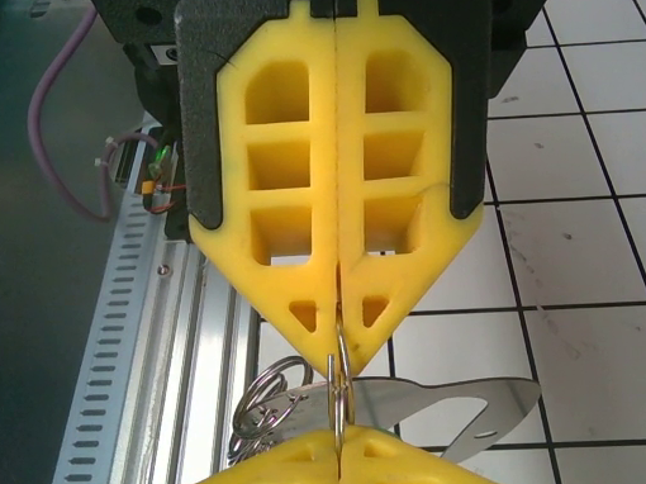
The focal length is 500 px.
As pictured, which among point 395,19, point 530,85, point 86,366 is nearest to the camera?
point 395,19

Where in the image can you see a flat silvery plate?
(468,407)

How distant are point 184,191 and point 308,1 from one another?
0.386m

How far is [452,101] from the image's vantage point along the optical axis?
0.277 feet

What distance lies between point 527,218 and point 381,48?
1.218 ft

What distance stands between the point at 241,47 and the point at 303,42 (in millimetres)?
10

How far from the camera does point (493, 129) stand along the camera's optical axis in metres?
0.474

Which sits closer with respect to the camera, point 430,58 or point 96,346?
point 430,58

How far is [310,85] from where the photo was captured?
8.3 cm

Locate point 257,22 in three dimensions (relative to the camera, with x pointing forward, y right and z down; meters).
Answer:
(0.082, -0.010, -0.035)

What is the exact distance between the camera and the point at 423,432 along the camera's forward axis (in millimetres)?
330

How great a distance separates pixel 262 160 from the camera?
0.088 meters

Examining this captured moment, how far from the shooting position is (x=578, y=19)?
1.807 ft

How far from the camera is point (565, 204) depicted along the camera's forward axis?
0.422 meters

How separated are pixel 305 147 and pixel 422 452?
0.053 metres

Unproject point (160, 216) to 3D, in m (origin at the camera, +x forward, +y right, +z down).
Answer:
(0.448, -0.145, -0.023)

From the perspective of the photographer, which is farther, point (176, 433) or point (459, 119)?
point (176, 433)

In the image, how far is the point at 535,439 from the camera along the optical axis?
0.322 meters
